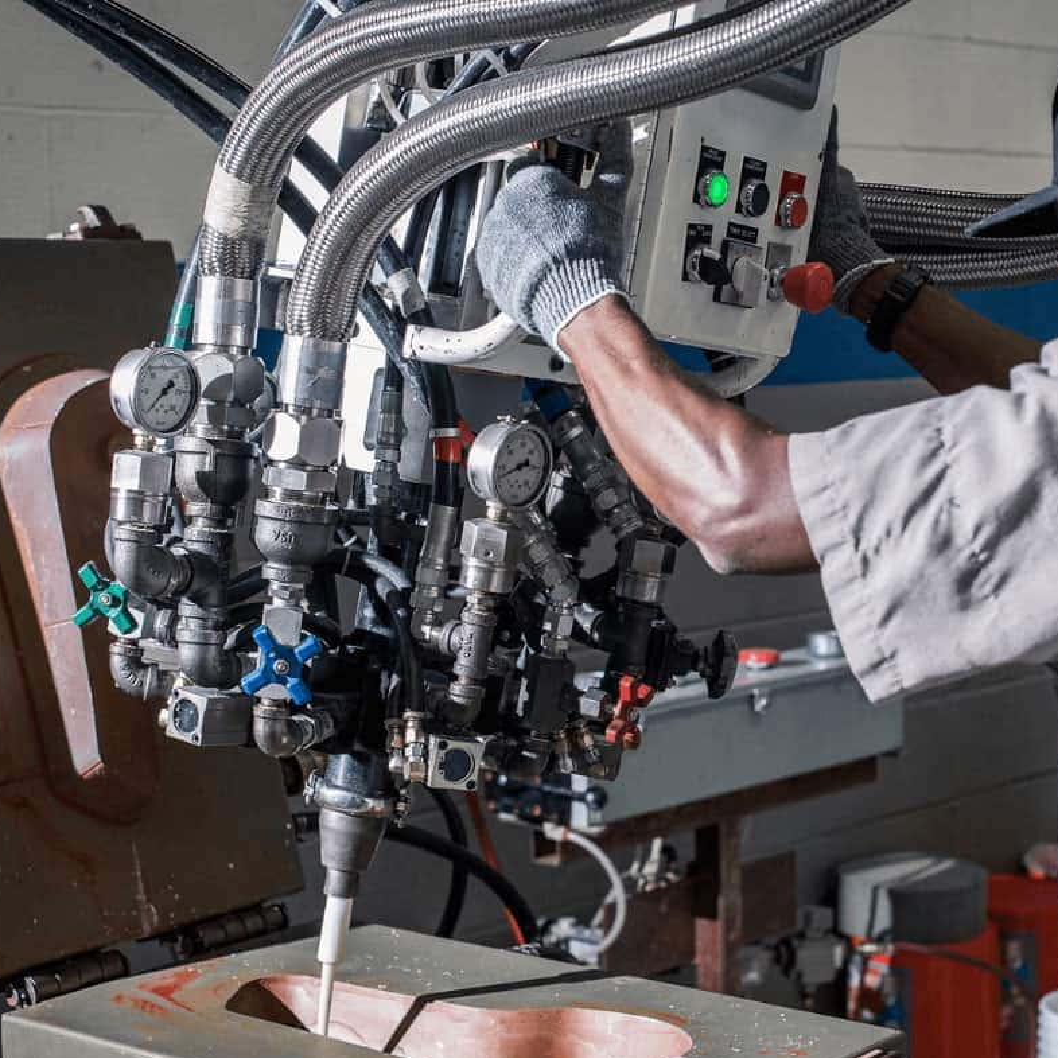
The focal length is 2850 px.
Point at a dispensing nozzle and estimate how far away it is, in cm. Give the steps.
Location: (341, 891)
Opposite edges: (318, 1035), (353, 815)
Size in pixels = √((353 − 318)² + (1035 − 815)²) = 223 px
Actual size ≈ 17.8 cm
Depth = focal length × actual size / size in pixels = 2850 × 17.8 / 223 = 227.5 cm
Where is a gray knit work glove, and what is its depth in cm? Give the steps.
Location: (557, 240)
Opposite edges: (512, 318), (626, 121)
Size in pixels = √((626 − 512)² + (318 − 121)²) = 228 px
Actual size ≈ 16.9 cm
Depth = focal length × actual size / size in pixels = 2850 × 16.9 / 228 = 211.2 cm
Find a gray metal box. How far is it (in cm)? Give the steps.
Location: (753, 732)
Opposite edges: (609, 785), (902, 706)
Size in pixels = √((902 − 609)² + (785 − 706)²) = 303 px
Actual size ≈ 36.7 cm
Depth = focal length × actual size / size in pixels = 2850 × 36.7 / 303 = 345.2 cm
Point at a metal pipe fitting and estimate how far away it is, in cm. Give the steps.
Location: (434, 567)
Opposite edges: (419, 638), (447, 505)
Size in pixels = √((447 − 419)² + (638 − 505)²) = 136 px
Actual size ≈ 10.6 cm
Depth = focal length × actual size / size in pixels = 2850 × 10.6 / 136 = 222.1 cm
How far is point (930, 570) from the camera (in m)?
1.935
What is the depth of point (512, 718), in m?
2.231
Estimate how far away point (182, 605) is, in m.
2.194
